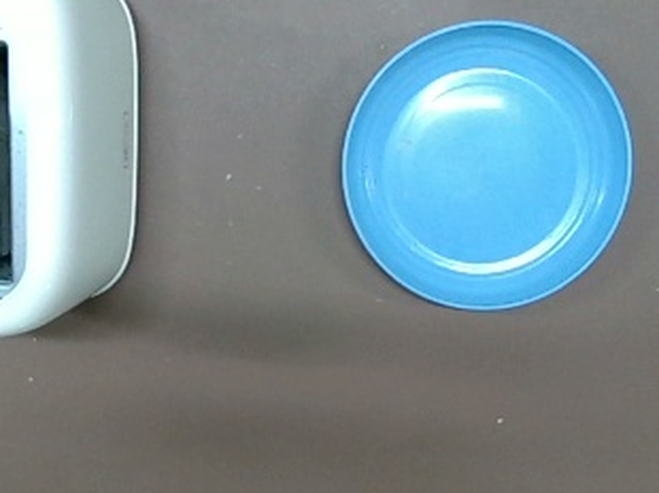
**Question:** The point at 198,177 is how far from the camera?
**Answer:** Depth: 0.590 m.

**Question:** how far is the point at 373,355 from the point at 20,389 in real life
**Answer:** They're about 0.266 m apart.

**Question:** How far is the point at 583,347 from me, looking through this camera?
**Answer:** Looks like 0.610 m.

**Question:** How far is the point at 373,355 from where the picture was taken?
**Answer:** Depth: 0.609 m.

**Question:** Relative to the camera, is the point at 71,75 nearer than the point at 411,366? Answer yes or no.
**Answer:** Yes

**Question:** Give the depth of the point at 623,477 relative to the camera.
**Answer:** 0.624 m or so.

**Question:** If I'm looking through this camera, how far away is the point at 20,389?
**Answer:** About 0.611 m from the camera.

